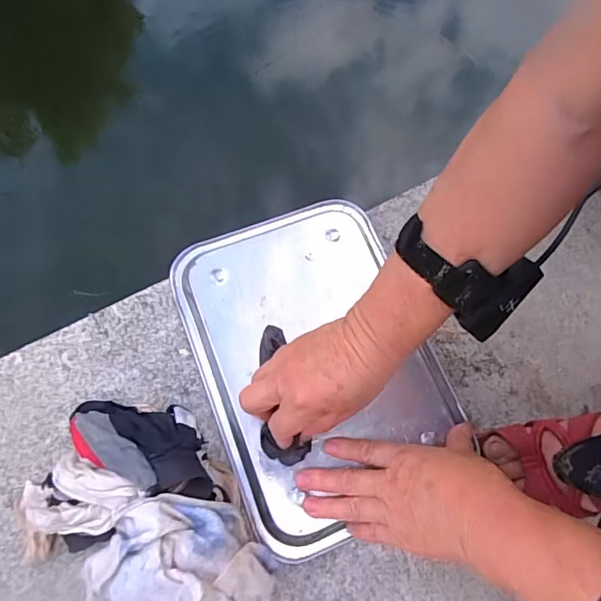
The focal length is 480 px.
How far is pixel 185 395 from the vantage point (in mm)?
458

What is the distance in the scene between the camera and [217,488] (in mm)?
396

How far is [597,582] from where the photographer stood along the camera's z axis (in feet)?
0.884

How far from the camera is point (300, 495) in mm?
415

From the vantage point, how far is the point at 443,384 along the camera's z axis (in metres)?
0.466

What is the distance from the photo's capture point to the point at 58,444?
0.441 meters

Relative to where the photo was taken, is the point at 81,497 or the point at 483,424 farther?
the point at 483,424

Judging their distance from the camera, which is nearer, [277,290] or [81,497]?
[81,497]

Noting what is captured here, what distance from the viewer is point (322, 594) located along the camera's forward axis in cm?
40.8

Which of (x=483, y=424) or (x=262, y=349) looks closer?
(x=262, y=349)

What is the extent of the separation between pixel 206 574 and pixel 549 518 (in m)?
0.241

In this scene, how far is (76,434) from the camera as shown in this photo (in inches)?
15.78

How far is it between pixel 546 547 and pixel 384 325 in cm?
17.1

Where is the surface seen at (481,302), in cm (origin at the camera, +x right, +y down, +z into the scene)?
(13.3, 0.2, 35.3)

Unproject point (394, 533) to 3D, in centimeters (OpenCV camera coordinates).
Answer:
(7.1, 17.6, 36.3)

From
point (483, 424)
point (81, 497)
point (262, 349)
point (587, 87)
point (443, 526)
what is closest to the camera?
point (587, 87)

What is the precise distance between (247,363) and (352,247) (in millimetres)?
161

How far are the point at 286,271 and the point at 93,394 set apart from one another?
219 mm

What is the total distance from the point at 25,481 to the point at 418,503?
1.116 ft

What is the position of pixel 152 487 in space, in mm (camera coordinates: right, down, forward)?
(-117, 147, 379)

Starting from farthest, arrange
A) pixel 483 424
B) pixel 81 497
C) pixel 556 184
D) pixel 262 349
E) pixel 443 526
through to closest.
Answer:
pixel 483 424 → pixel 262 349 → pixel 81 497 → pixel 443 526 → pixel 556 184

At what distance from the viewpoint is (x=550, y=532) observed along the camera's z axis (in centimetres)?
29.9

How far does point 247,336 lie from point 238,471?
123 millimetres
